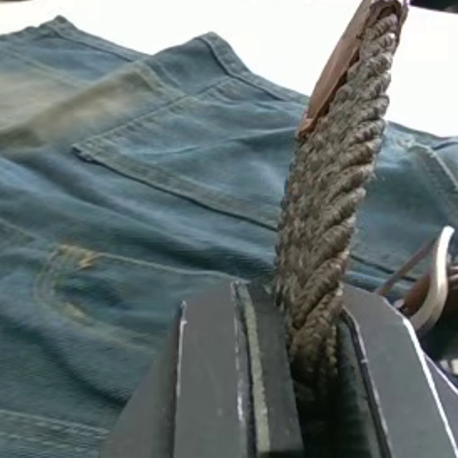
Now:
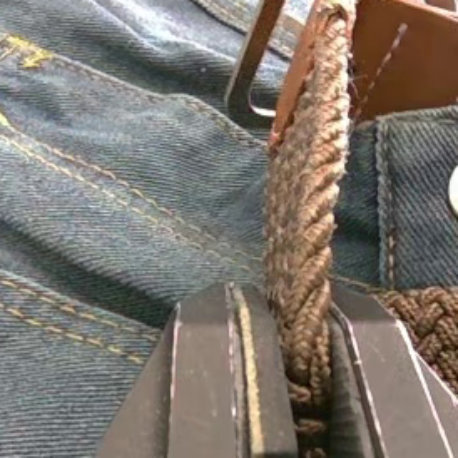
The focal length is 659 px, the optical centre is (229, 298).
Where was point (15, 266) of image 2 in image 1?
[104, 424]
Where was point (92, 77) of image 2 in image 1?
[135, 267]
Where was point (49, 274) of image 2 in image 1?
hidden
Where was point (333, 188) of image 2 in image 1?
moved
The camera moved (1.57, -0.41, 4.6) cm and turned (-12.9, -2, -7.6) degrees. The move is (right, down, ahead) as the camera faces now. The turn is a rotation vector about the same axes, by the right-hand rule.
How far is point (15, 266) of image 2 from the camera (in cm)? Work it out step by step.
In image 1: (104, 424)
Lens distortion: small
Corrected for the turn = (104, 424) rotated by (12.9, 2, 7.6) degrees = (124, 259)
Disparity in x = 124 - 15 = 109 px
Pixels from centre = 124 - 229 = -105 px
Depth = (focal length * move right - pixels from centre * move ahead) / disparity = (659 * 1.57 - (-105) * 4.6) / 109 = (1034.63 - (-483)) / 109 = 1517.63 / 109 = 13.9 cm
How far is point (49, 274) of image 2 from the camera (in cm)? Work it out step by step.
In image 1: hidden, so can't triangulate
Depth ≈ 13.4 cm
